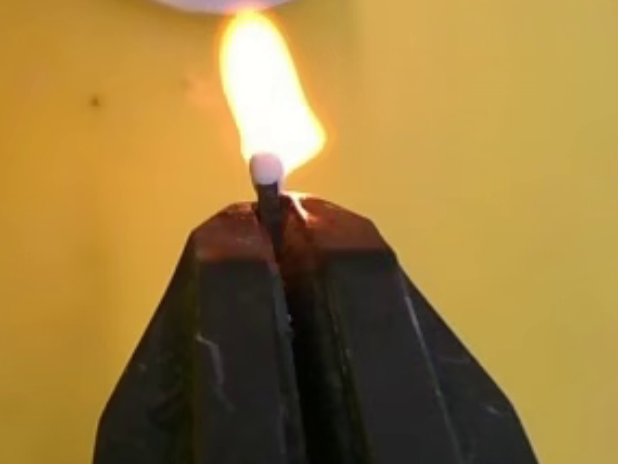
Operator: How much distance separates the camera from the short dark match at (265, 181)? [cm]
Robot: about 10.3 centimetres
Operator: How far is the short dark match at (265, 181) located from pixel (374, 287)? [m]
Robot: about 0.031 metres
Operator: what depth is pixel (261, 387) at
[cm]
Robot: about 6.6 centimetres
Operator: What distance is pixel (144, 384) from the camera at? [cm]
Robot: about 7.0 centimetres
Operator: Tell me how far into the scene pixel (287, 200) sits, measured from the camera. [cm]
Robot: about 9.7 centimetres
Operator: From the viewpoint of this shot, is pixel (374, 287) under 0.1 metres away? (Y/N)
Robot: Y
